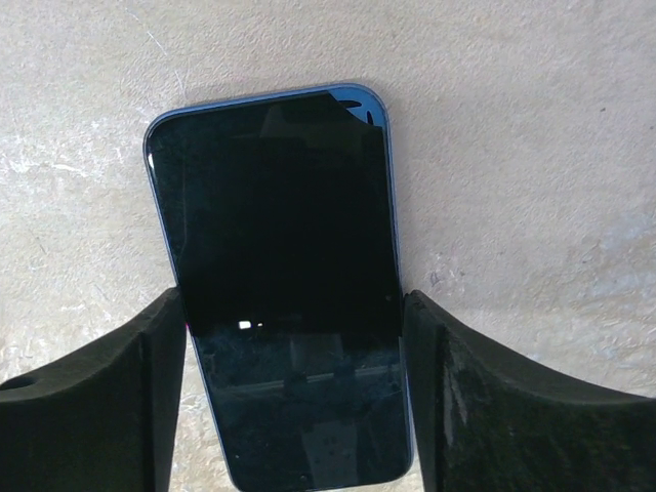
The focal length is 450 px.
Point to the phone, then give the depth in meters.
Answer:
(292,309), 0.146 meters

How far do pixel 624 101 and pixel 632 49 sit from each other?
0.014m

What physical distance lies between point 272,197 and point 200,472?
4.94 inches

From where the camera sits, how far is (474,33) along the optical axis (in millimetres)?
126

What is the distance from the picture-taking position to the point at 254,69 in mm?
127

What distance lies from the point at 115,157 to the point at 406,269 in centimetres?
10.0

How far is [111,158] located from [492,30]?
4.64 inches

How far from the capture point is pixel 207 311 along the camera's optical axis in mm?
145

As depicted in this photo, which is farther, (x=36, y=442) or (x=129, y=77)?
(x=129, y=77)

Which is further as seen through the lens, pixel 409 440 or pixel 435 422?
pixel 409 440

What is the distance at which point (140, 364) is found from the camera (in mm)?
96

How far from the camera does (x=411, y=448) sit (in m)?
0.170

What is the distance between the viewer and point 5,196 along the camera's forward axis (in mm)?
138

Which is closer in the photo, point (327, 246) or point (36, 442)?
point (36, 442)

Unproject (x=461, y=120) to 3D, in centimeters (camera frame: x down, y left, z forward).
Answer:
(-3.7, -3.9, 13.4)

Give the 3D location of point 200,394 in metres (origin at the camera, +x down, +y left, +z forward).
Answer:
(0.057, 0.049, 0.168)

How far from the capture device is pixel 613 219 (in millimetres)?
147

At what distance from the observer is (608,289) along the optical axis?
15.5 cm
